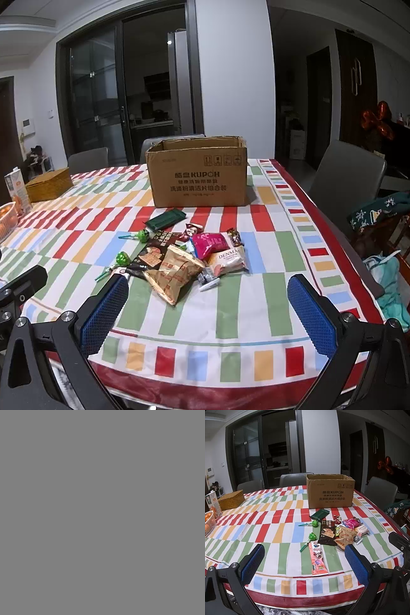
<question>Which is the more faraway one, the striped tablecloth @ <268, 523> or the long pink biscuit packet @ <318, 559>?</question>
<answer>striped tablecloth</answer>
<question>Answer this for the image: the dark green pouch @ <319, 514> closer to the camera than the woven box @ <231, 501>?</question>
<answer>Yes.</answer>
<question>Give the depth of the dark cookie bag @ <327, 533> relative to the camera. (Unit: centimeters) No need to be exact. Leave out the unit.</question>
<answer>31</answer>
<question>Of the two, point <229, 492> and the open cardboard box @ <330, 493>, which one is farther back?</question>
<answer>point <229, 492></answer>
